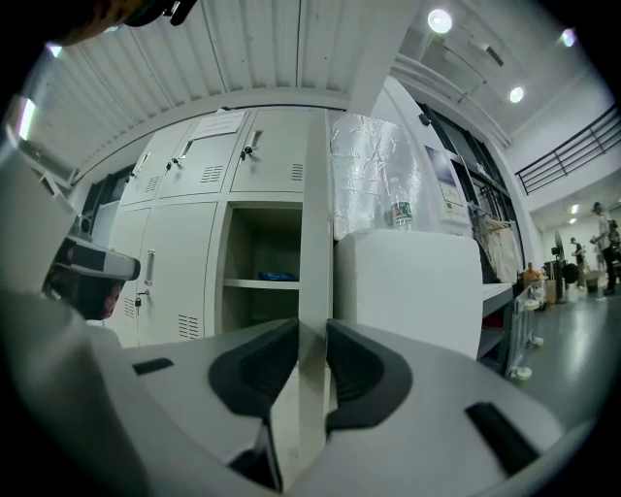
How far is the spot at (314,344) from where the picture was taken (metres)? ~0.104 m
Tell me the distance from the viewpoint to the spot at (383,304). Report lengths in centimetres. ~28.1 cm
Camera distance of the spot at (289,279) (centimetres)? ~55.4 cm
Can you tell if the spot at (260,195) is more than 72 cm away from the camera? No
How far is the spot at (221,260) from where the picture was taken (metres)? ~0.344 m
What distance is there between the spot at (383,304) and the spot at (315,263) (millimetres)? ~245 mm
